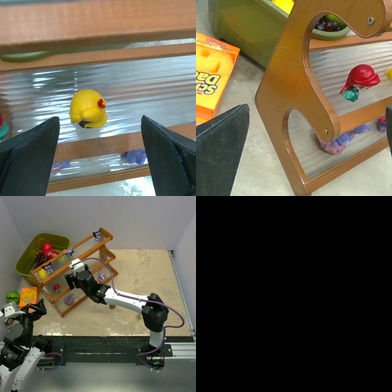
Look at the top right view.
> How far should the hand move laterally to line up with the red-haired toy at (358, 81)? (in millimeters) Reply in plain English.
The left/right displacement of the red-haired toy at (358, 81) relative to the tool tip is 45 mm to the right.
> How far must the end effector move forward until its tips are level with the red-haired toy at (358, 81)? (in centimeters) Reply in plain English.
To be level with the red-haired toy at (358, 81), the gripper must still advance 10.1 cm.
